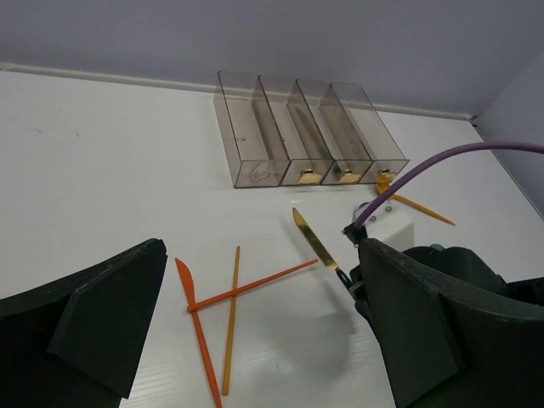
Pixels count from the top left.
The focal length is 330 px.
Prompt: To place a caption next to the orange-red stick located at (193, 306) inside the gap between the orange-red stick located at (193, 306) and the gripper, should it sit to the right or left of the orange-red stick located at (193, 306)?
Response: right

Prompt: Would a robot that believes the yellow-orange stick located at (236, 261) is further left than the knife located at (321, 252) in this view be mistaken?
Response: no

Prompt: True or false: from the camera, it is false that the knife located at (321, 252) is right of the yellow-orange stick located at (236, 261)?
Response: false

